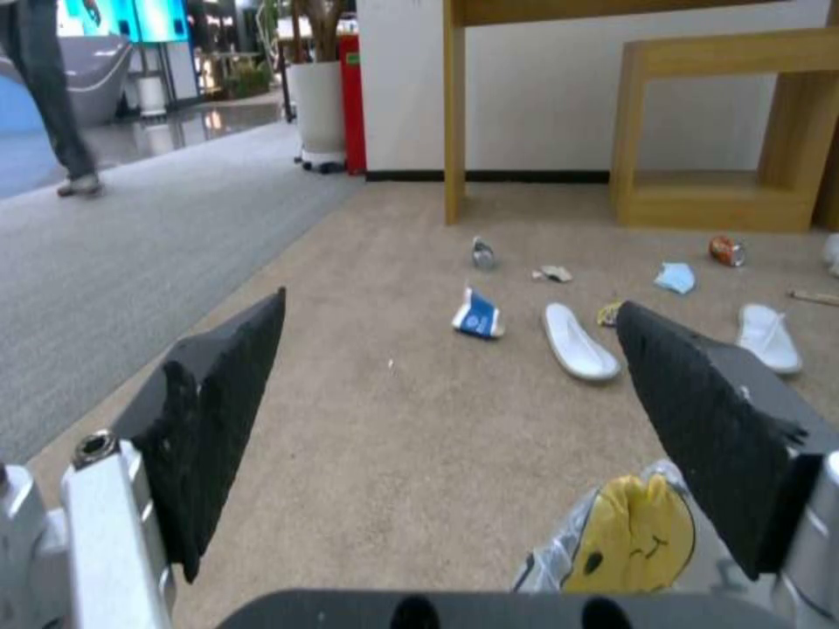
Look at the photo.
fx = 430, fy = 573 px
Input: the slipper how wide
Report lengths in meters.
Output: 0.092 m.
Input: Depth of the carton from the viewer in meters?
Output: 1.022 m.
